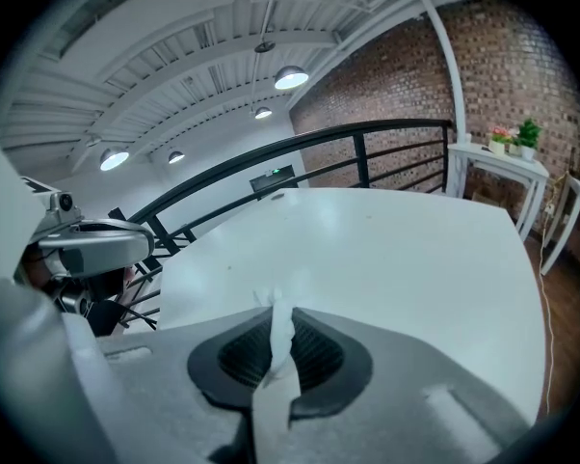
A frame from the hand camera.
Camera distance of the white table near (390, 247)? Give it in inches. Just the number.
7.9
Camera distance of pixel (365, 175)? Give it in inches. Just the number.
37.2
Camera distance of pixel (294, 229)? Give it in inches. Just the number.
13.3
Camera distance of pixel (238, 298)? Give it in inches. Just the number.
8.2
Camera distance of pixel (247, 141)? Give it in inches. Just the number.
188.4
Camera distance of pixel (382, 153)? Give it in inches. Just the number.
35.7
